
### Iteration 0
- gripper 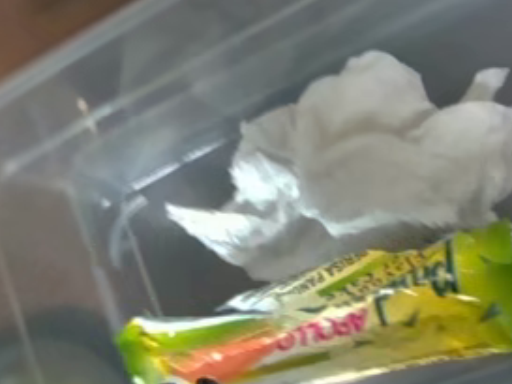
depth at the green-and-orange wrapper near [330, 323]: 201 mm
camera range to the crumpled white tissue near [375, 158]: 199 mm

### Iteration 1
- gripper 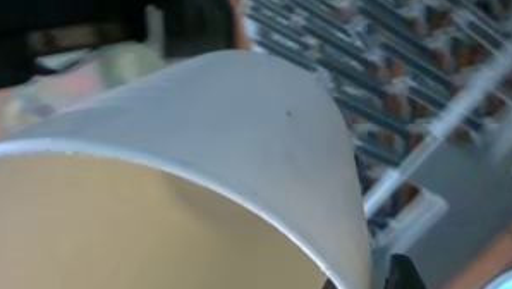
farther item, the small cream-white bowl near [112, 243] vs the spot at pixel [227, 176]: the small cream-white bowl near [112, 243]
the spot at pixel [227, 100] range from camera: 106 mm
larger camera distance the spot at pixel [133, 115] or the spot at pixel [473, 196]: the spot at pixel [473, 196]
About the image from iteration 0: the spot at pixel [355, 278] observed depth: 197 mm
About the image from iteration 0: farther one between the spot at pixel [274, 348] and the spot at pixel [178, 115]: the spot at pixel [178, 115]

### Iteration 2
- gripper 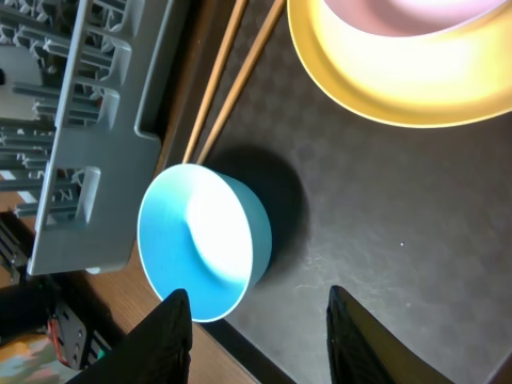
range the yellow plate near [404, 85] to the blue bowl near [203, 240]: 209 mm
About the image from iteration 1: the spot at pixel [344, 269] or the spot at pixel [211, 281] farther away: the spot at pixel [211, 281]
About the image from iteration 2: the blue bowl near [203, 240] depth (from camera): 322 mm

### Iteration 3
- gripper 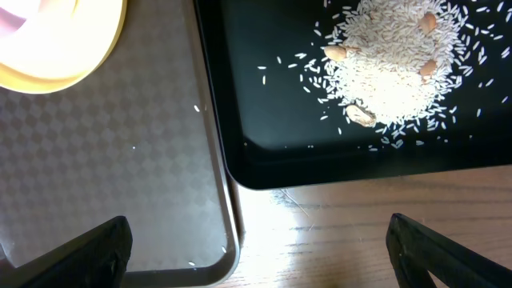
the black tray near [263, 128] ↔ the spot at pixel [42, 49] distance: 223 mm
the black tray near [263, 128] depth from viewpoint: 239 mm
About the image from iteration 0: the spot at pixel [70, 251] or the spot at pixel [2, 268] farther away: the spot at pixel [70, 251]
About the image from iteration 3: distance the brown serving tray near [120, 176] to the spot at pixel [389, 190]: 268 mm
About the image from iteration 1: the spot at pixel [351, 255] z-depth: 86 mm
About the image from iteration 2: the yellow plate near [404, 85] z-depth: 216 mm
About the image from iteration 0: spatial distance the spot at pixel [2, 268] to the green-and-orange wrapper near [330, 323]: 110 mm
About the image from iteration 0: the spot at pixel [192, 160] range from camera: 257 mm
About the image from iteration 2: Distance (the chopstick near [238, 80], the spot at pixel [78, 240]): 214 mm
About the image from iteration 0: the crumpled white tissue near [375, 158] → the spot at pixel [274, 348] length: 71 mm
